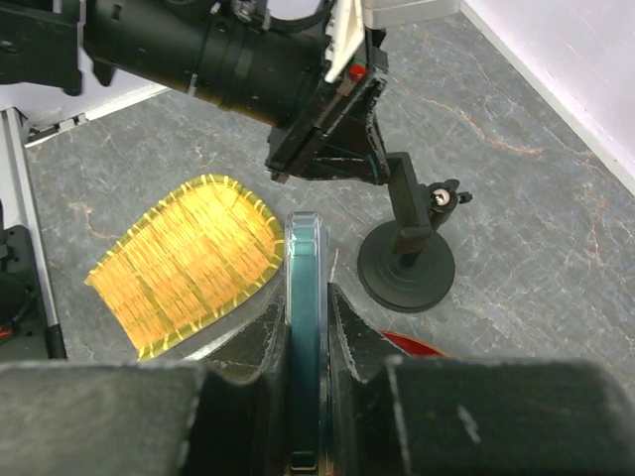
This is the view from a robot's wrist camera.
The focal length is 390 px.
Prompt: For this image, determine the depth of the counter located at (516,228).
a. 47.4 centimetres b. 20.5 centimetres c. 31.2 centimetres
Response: a

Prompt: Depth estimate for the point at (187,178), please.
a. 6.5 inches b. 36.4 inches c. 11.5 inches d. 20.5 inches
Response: d

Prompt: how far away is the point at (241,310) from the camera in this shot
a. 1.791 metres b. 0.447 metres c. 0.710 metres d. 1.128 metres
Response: b

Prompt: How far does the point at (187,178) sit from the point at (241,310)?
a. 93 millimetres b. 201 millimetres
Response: b

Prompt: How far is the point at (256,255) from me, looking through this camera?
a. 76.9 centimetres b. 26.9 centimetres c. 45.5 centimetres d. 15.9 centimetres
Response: c

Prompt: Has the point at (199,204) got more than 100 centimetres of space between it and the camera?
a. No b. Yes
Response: a

